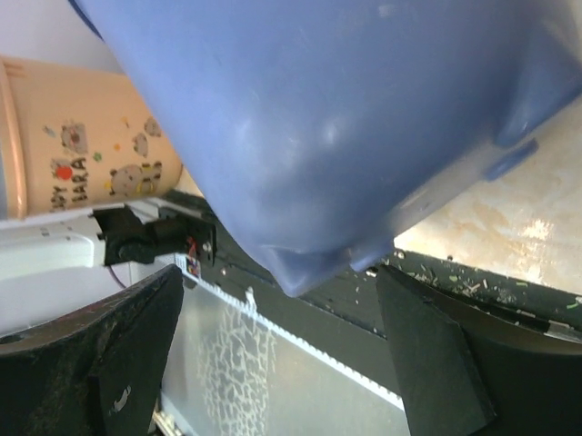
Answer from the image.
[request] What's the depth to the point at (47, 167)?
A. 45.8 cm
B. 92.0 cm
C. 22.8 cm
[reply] A
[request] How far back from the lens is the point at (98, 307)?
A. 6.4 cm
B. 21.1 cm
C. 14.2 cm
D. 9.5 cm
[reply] D
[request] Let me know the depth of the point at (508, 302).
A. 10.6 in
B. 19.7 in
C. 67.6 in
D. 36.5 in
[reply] A
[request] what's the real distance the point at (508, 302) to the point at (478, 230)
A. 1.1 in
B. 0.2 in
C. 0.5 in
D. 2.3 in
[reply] D
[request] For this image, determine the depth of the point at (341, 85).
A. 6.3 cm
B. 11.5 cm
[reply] B
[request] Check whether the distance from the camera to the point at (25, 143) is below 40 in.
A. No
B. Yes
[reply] B
